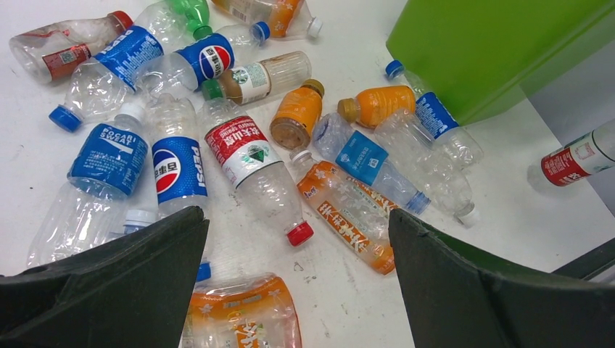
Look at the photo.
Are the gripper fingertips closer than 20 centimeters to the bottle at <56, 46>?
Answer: No.
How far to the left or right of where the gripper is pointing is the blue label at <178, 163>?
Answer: 14.5 centimeters to the left.
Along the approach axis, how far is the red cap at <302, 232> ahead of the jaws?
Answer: 10.9 centimeters.
